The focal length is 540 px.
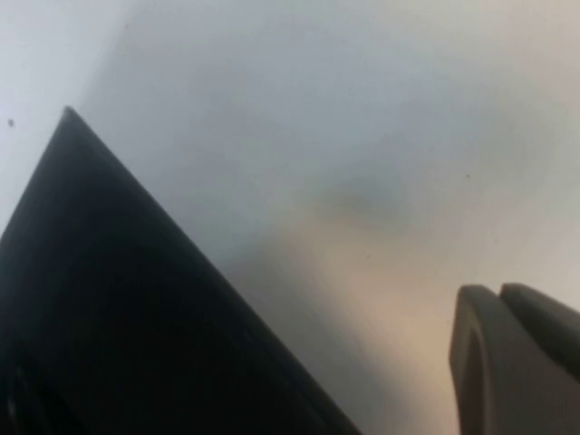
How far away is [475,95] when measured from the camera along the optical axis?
6.20 inches

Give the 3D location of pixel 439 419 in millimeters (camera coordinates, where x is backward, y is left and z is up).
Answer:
(-161, -46, -57)

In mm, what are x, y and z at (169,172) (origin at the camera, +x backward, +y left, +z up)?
(-189, 39, 18)

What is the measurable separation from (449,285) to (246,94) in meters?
0.088

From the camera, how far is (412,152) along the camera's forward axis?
163 mm

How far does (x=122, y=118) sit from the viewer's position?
0.194 metres

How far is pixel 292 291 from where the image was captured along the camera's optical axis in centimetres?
17.5

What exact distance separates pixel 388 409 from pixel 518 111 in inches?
3.72

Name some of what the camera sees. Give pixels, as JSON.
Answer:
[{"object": "black lid", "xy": [119, 309]}]

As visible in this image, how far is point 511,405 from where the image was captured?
7.2 cm

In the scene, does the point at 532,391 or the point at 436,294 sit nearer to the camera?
the point at 532,391

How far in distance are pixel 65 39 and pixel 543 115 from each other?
0.163 meters

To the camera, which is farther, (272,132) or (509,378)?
(272,132)

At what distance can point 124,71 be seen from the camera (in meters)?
0.193

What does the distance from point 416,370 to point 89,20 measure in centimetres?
16.3

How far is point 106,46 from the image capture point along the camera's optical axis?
0.640 feet

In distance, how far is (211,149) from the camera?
184mm
